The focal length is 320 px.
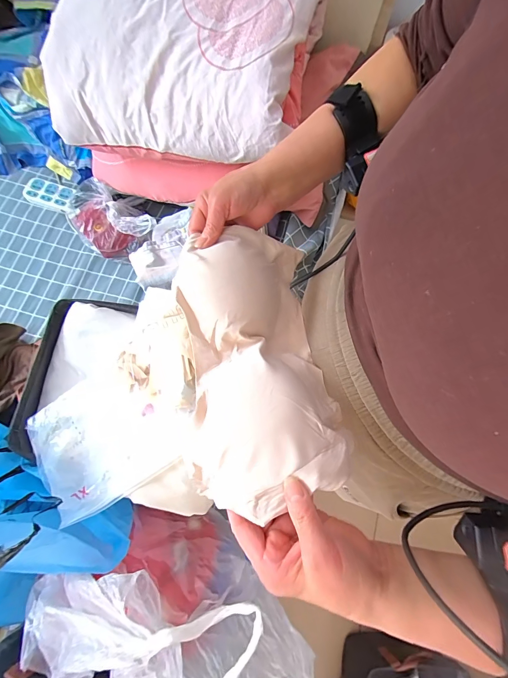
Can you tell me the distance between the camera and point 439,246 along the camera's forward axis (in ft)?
0.559

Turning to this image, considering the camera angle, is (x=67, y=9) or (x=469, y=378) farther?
(x=67, y=9)

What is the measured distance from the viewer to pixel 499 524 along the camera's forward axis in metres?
0.229

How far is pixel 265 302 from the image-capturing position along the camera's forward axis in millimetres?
365

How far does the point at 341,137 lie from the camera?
1.096 ft

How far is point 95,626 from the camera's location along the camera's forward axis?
13.71 inches

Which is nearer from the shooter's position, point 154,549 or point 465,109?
point 465,109

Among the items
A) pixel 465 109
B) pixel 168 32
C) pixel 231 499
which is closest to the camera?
pixel 465 109

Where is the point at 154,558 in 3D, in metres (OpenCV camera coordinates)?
(-0.173, 0.382, 0.553)

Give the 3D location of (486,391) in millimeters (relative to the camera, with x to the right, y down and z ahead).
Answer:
(113, 26, 154)

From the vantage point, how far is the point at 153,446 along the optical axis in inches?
19.27

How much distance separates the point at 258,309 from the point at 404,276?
0.188 metres

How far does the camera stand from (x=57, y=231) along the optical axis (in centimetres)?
85.0

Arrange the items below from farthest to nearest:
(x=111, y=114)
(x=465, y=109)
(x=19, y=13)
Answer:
1. (x=19, y=13)
2. (x=111, y=114)
3. (x=465, y=109)

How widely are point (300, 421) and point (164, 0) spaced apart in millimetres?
706

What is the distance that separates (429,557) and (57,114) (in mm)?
852

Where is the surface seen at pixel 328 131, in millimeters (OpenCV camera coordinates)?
(78, -218, 333)

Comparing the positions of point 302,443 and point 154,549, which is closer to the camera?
point 302,443

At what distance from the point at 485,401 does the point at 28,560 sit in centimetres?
52.0

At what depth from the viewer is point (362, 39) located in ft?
2.601

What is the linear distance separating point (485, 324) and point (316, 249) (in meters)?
0.689

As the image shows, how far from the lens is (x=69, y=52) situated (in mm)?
547

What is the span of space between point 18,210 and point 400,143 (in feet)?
3.304
